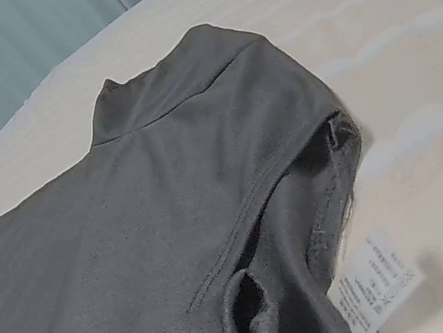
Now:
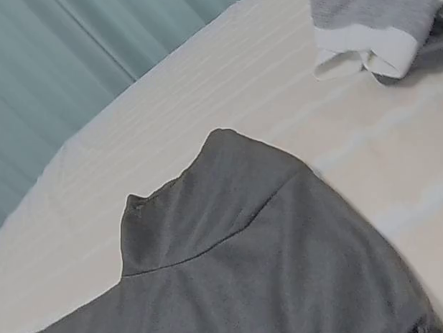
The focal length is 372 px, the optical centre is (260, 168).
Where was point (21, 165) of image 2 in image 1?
[8, 91]
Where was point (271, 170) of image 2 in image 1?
[235, 45]
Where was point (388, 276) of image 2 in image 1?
[316, 102]
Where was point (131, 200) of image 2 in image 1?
[107, 84]
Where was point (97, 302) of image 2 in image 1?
[66, 173]
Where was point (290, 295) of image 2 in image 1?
[232, 130]
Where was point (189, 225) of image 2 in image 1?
[157, 98]
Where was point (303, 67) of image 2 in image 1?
out of view
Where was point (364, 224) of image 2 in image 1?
[305, 72]
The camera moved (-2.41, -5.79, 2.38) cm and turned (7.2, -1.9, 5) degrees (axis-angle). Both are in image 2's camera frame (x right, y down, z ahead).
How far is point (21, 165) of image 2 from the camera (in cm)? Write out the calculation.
Match in image 1: (8, 91)
Lens distortion: too large to triangulate
Estimated depth ≈ 195.6 cm
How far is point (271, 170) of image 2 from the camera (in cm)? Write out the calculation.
Match in image 1: (235, 45)
Lens distortion: small
With the camera's turn undone = (235, 45) rotated by (-7.2, 1.9, -5) degrees = (240, 97)
Disparity in y = 97 − 170 = -73 px
Pixels from centre = 97 − 168 = -71 px
Depth = (focal length × move down − pixels from centre × move ahead) / disparity = (372 × (-5.79) − (-71) × 2.38) / (-73) = (-2153.88 − (-168.98)) / (-73) = -1984.9 / (-73) = 27.2 cm
